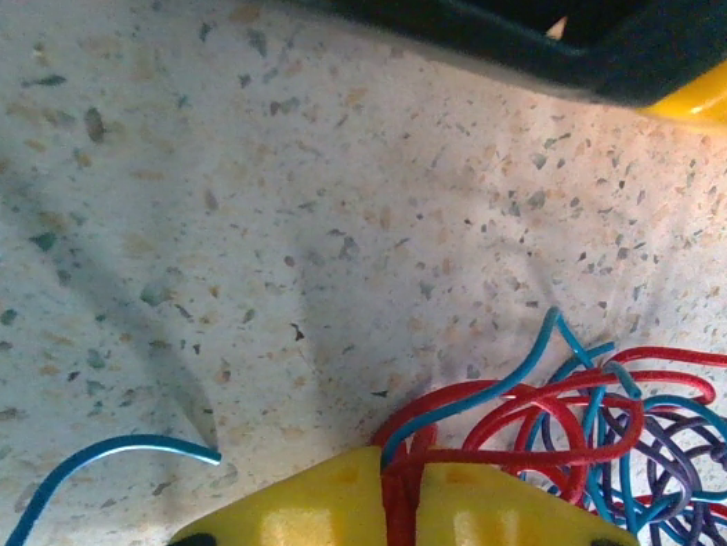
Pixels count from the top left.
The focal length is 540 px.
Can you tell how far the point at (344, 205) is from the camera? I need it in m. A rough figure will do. 0.08 m.
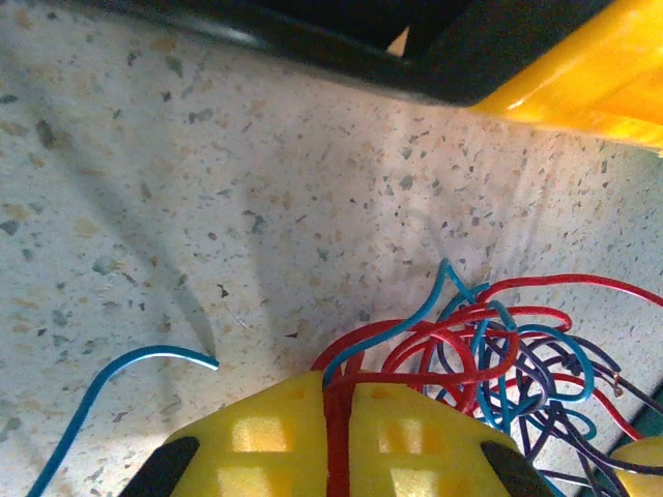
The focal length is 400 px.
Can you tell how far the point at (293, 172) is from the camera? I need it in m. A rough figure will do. 0.08 m.
